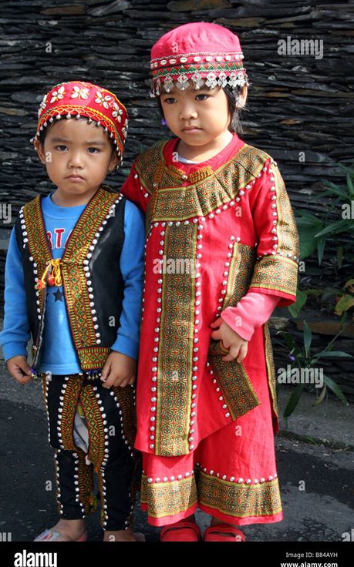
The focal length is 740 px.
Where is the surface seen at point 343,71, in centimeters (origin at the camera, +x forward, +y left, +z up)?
(436, -98, 125)

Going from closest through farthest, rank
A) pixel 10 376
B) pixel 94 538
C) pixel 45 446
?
pixel 94 538 → pixel 45 446 → pixel 10 376

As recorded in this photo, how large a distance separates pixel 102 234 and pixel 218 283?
1.44 feet

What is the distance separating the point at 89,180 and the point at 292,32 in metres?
2.46

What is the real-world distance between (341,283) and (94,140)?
2511 millimetres

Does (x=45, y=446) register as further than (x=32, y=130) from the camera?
No

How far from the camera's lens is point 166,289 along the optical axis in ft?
8.13

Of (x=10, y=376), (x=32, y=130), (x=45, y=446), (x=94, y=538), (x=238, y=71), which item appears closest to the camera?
(x=238, y=71)

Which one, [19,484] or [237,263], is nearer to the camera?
[237,263]

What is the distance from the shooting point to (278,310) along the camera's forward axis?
4.51m

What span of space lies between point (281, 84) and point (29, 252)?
2.52 meters

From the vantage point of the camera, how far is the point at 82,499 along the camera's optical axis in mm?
2795

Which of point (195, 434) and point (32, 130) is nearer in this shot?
point (195, 434)

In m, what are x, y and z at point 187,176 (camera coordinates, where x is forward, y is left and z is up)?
(2.50, -0.04, 0.36)

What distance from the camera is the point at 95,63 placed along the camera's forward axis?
17.2 ft

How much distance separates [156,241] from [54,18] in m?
3.48

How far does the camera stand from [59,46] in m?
5.40

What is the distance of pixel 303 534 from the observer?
3.07 m

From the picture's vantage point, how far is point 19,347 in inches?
108

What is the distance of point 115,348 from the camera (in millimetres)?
2555

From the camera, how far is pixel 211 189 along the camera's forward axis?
246 cm

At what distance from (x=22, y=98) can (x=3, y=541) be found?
12.3ft

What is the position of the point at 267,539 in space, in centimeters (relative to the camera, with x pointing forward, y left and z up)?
(301, -37, -105)
